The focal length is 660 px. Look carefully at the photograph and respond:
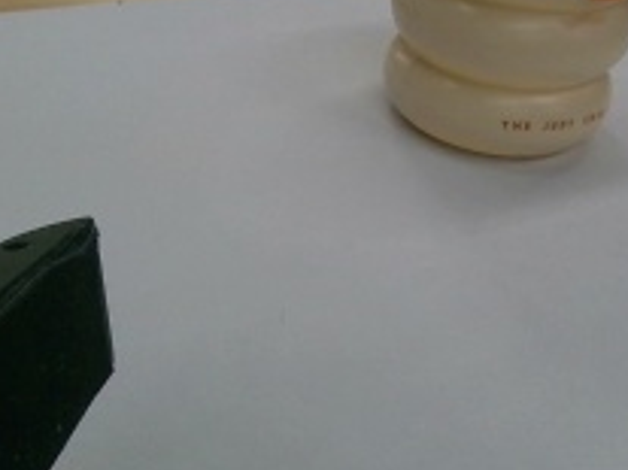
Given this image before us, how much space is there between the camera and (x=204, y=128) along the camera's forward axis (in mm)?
288

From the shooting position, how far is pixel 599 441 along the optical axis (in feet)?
0.563

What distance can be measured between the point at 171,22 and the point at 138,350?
0.773 ft

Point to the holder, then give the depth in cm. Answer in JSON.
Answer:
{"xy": [517, 16], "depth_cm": 23.6}

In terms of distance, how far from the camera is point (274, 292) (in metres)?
0.213

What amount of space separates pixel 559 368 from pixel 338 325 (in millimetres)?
67

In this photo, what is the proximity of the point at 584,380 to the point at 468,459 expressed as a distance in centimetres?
4.6

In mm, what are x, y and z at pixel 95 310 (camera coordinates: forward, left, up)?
(89, 29, -10)

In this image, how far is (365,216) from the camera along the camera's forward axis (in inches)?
9.55

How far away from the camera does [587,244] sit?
0.233 metres

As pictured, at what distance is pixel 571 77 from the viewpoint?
0.248 meters

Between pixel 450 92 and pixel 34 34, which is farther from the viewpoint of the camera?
pixel 34 34

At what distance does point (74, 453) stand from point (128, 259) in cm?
7.2

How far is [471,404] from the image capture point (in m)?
0.181

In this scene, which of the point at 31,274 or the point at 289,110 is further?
the point at 289,110

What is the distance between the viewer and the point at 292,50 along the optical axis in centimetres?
35.1

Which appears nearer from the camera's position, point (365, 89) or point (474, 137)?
point (474, 137)

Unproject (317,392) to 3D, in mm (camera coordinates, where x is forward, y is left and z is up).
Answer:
(184, -1, -44)
